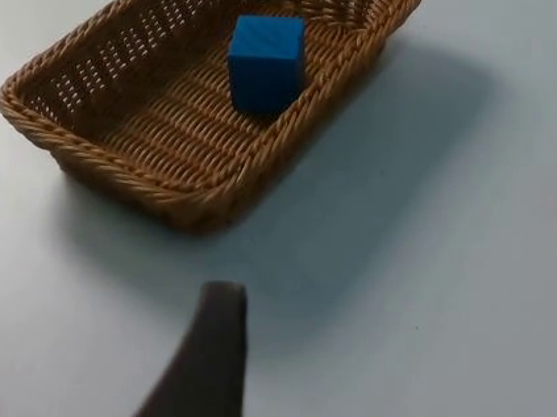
[request] Tell me the distance from the viewpoint to the blue cube at column 267, row 61.
A: 566 mm B: 375 mm
[reply] A
[request] Do you know how wide the blue cube at column 267, row 61 is?
A: 25 mm B: 55 mm
[reply] B
